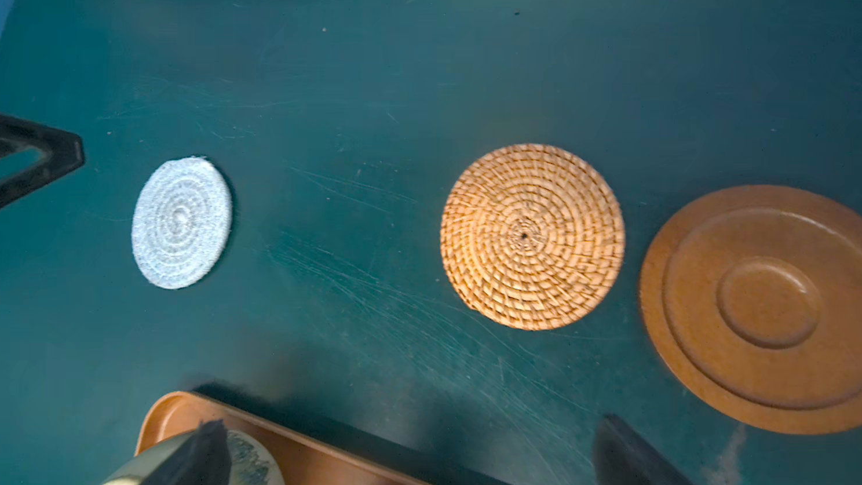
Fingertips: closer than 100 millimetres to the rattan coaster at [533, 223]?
no
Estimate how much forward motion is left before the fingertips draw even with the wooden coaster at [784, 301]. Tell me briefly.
90 millimetres in the pointing direction.
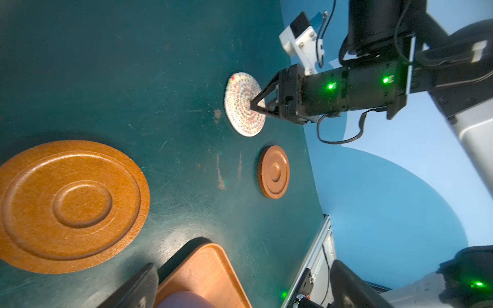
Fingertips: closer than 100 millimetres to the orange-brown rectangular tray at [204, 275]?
no
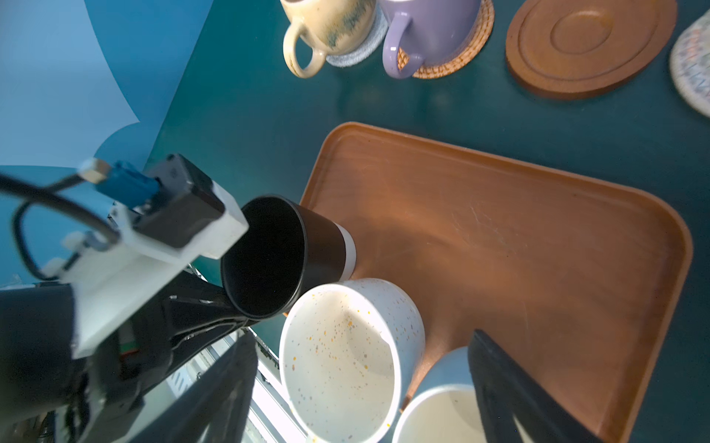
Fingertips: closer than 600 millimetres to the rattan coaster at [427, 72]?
yes
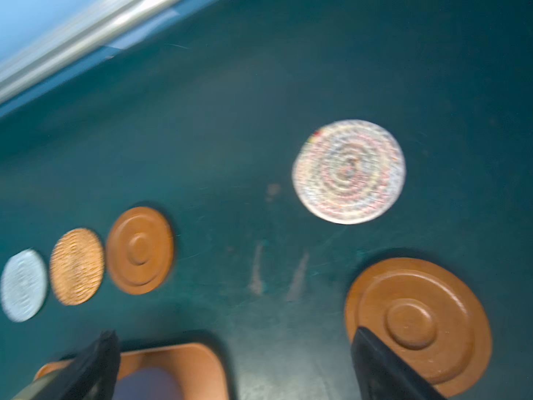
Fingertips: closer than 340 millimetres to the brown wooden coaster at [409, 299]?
yes
